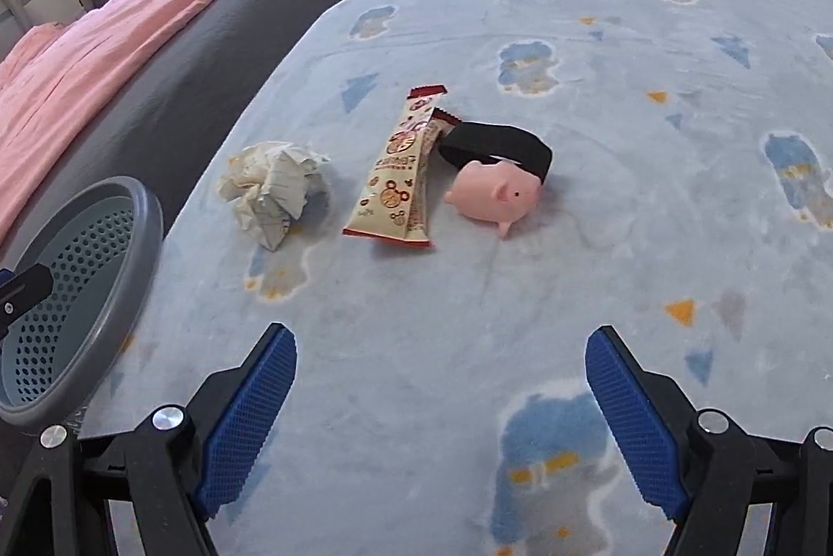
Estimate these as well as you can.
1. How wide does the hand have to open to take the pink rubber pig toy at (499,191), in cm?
4.4
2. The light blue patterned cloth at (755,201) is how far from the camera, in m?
0.215
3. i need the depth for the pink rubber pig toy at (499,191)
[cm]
22.2
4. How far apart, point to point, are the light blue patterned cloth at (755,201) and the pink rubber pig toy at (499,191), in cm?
15.7
